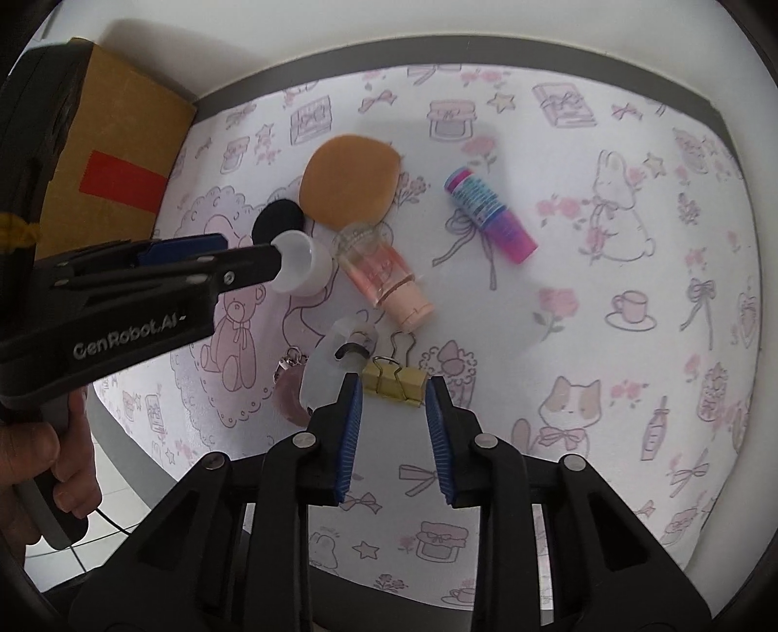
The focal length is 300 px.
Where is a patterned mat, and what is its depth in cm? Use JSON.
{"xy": [632, 292], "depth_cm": 12.2}
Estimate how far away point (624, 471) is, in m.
0.113
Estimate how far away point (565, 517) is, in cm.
5.0
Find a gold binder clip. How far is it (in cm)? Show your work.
Location: (397, 382)
Edges: (389, 399), (399, 363)
Span in pixels = sqrt((399 - 389)**2 + (399 - 363)**2) = 37 px
Physical span ~ 1.9 cm
Depth = focal length * physical span / span in pixels = 300 * 1.9 / 37 = 15.4 cm
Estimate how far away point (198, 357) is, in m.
0.202
